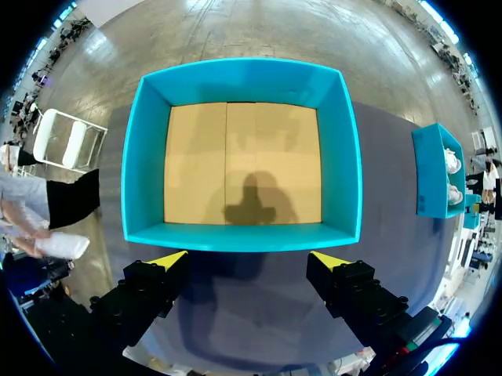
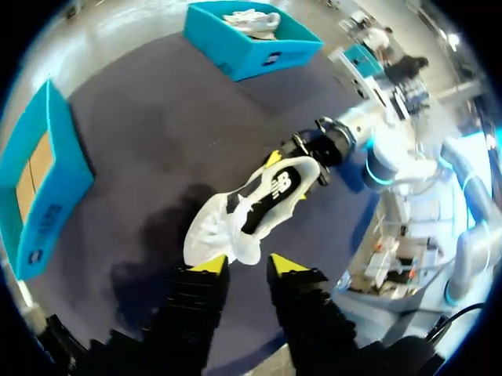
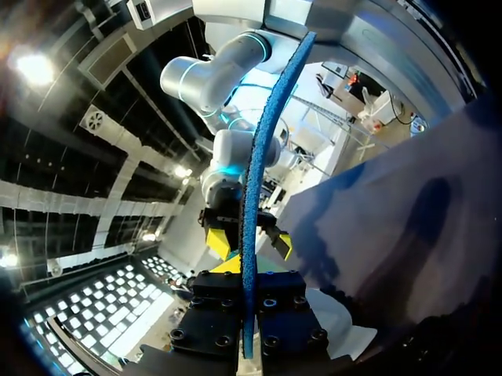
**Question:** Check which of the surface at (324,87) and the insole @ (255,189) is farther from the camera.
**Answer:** the surface at (324,87)

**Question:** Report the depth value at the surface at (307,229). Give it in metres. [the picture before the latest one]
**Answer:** 0.391 m

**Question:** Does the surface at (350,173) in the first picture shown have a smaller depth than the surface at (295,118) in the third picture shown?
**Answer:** yes

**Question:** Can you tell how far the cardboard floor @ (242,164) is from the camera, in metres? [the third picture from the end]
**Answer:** 0.345 m

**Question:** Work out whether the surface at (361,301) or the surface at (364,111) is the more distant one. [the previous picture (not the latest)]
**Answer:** the surface at (361,301)

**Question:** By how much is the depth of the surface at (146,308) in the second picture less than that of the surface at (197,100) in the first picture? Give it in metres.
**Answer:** 0.092 m

